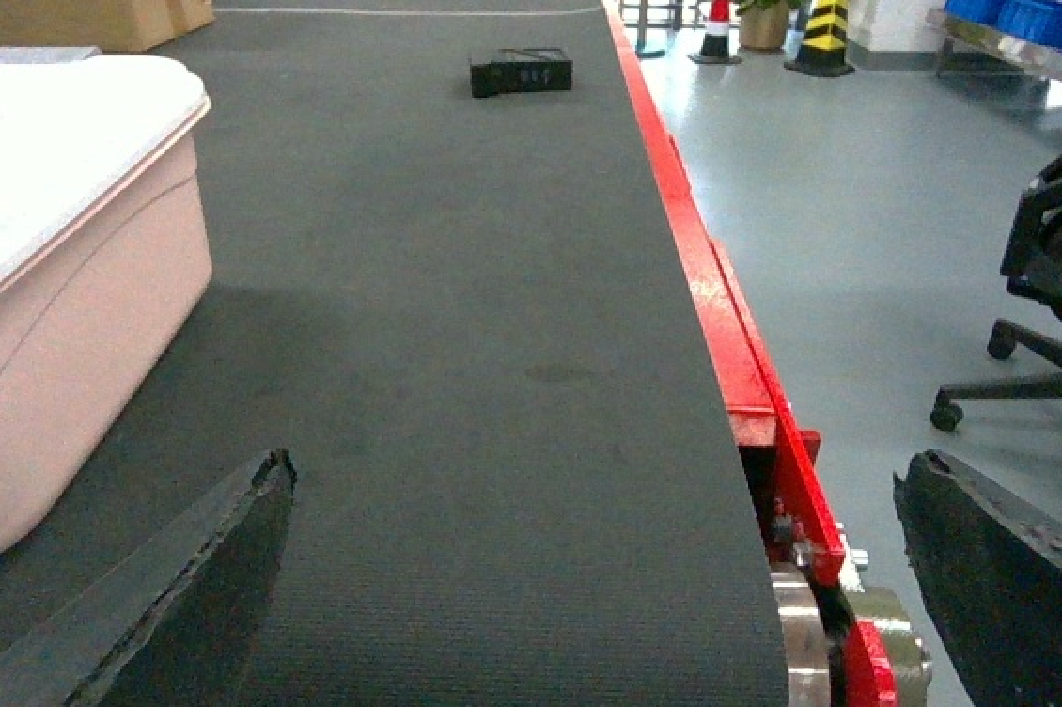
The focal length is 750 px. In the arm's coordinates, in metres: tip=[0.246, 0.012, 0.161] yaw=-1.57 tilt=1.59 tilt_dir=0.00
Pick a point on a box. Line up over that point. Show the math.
Box: pixel (40, 361)
Spot straight below the gripper: below the picture
Gap right in the picture ≈ -0.229 m
Gap up in the picture ≈ 0.200 m
Picture right, in the arm's axes = (cos(yaw), sin(yaw)) = (cos(-1.57), sin(-1.57)) = (0.001, -1.000)
Picture up, in the arm's axes = (-sin(yaw), cos(yaw)) = (1.000, 0.001)
Move = gap right * picture right + gap up * picture up = -0.229 * (0.001, -1.000) + 0.200 * (1.000, 0.001) = (0.200, 0.229) m
New position = tip + move = (0.246, 0.012) + (0.200, 0.229) = (0.446, 0.241) m
Length of the move = sqrt(0.200^2 + 0.229^2) = 0.304 m
Lined up before the move (within 0.02 m)? 0.304 >= 0.02, so no
